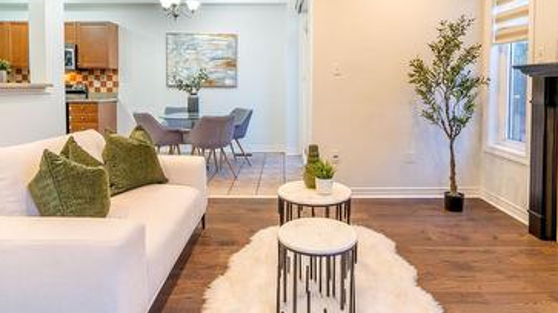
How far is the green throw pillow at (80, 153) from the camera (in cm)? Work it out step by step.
Endpoints: (68, 137), (100, 166)
Actual span ≈ 24.8 cm
Apparent span = √((100 − 68)² + (166 − 137)²) = 43 px
Focal length ≈ 360 px
Distance from the camera = focal length × actual span ÷ apparent span = 360 × 24.8 ÷ 43 = 207.6 cm
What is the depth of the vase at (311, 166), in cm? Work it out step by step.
Endpoints: (315, 143), (308, 188)
Actual span ≈ 30.3 cm
Apparent span = √((315 − 308)² + (188 − 143)²) = 46 px
Distance from the camera = focal length × actual span ÷ apparent span = 360 × 30.3 ÷ 46 = 237.1 cm
